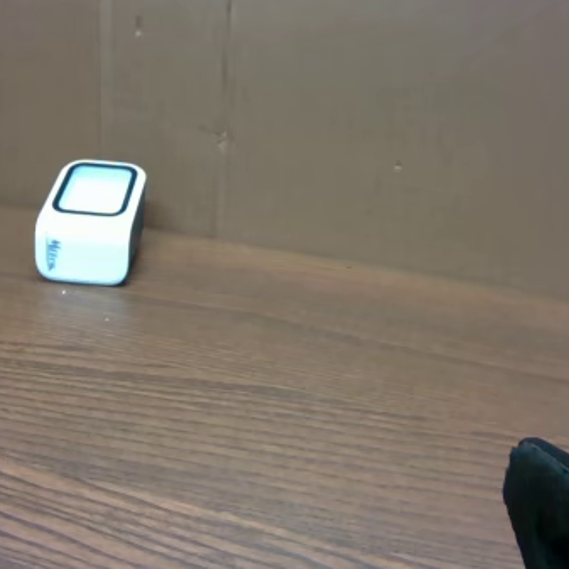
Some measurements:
Q1. Say the depth of the scanner at (92, 223). Give it in inches.
A1. I'd say 19.9 inches.

Q2. Sideways move to line up with the scanner at (92, 223), please. Give it in inches.
A2. From here, 5.7 inches left.

